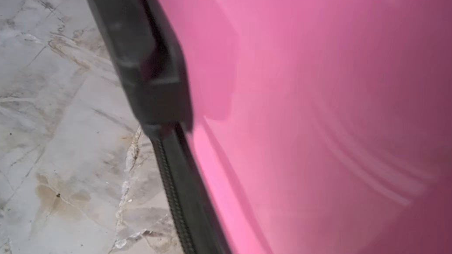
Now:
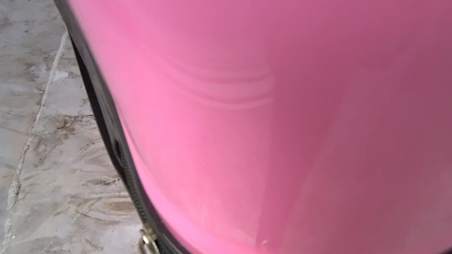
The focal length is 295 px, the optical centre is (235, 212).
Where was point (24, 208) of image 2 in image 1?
[141, 174]
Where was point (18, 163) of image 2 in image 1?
[137, 127]
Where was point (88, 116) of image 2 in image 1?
hidden
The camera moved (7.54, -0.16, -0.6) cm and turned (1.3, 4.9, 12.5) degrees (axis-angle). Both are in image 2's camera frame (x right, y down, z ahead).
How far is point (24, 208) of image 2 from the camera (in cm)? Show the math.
Same point in image 1: (141, 174)
Lens distortion: small
Without the rotation = (141, 174) rotated by (-1.3, -4.9, -12.5) degrees = (107, 204)
Disparity in x = 107 - 24 = 83 px
Pixels from centre = 107 - 235 = -128 px
Depth = (focal length * move right - pixels from centre * move ahead) / disparity = (295 * 7.54 - (-128) * (-0.6)) / 83 = (2224.3 - 76.8) / 83 = 2147.5 / 83 = 25.9 cm
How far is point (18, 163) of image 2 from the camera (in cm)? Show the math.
Same point in image 1: (137, 127)
Lens distortion: small, but non-square pixels can throw off triangulation
Depth ~ 27.8 cm
